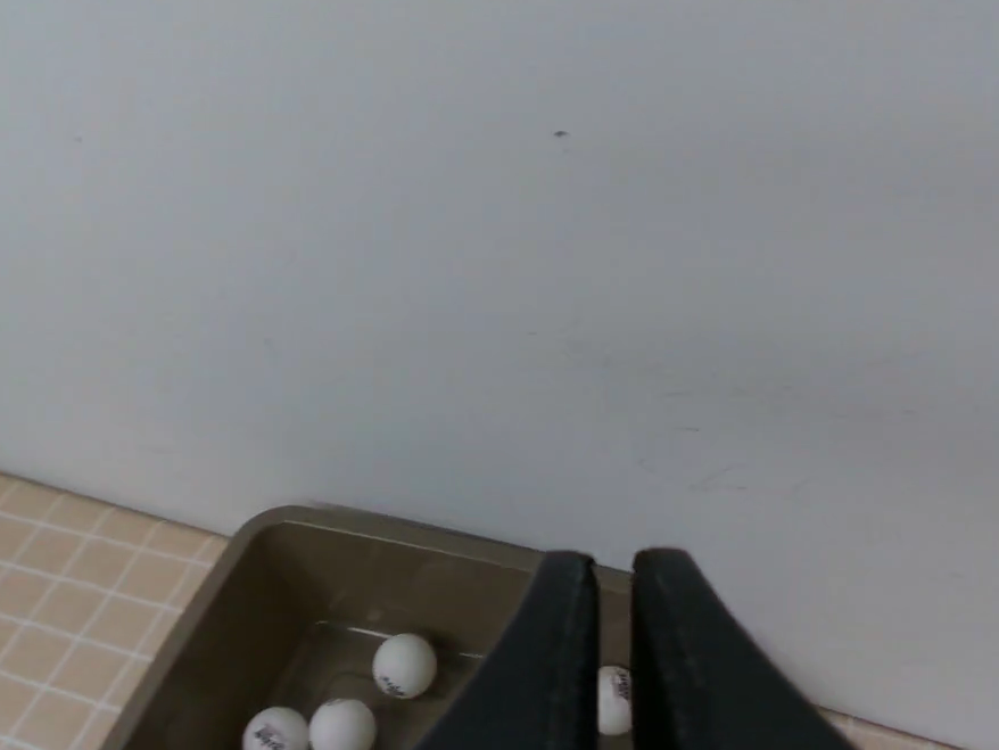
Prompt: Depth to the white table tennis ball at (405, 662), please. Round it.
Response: 26 in or so.

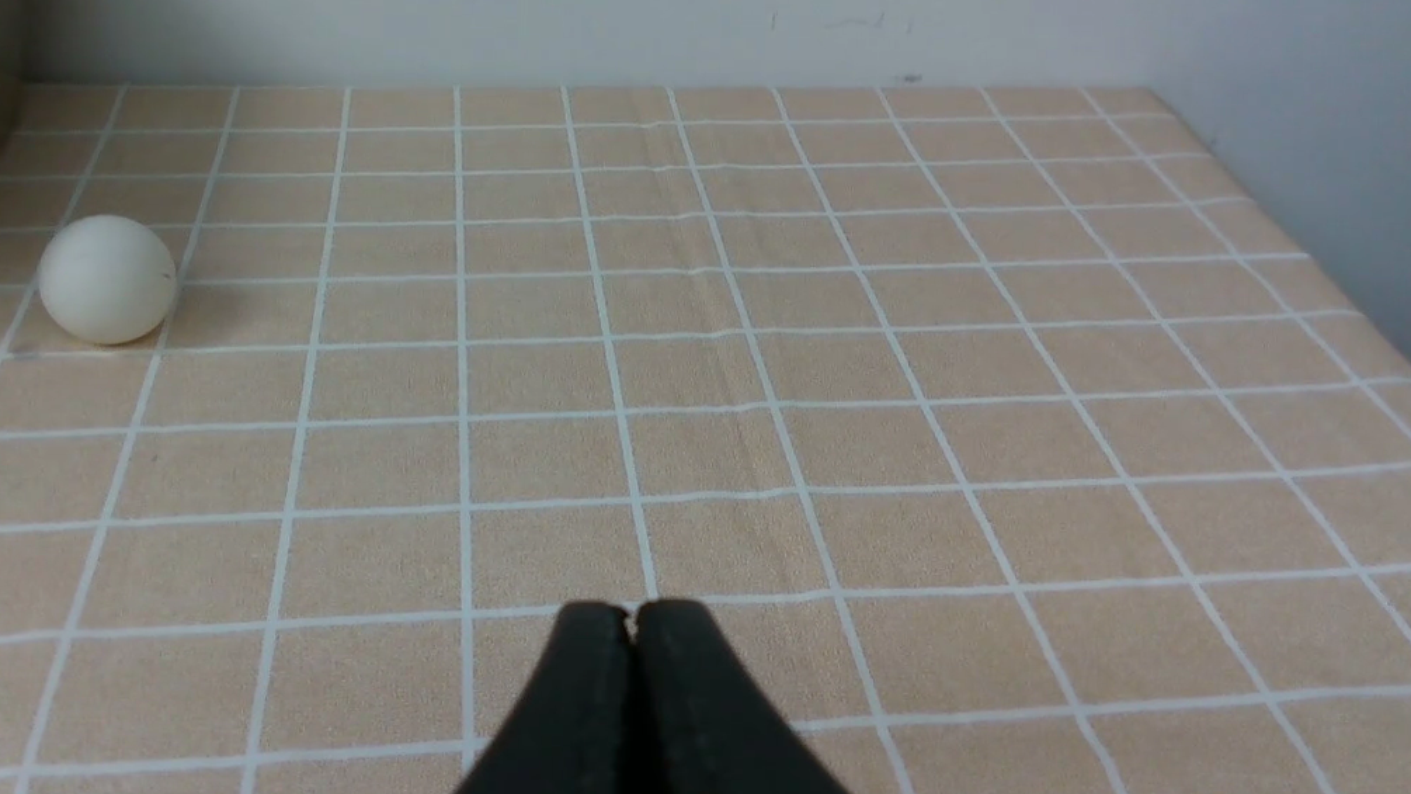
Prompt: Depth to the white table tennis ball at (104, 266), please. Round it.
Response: 15 in or so.

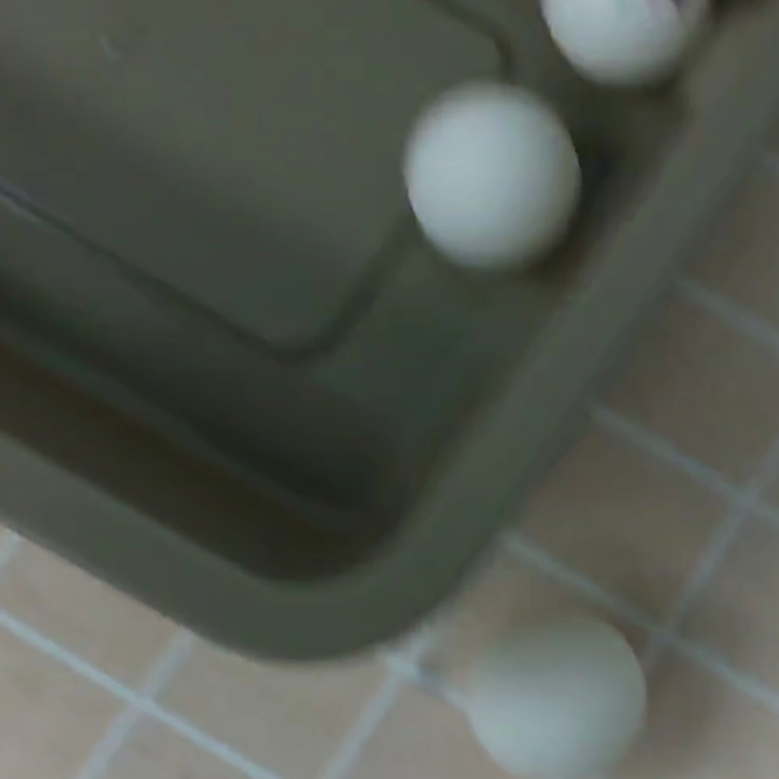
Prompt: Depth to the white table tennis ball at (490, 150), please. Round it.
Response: 13 in or so.

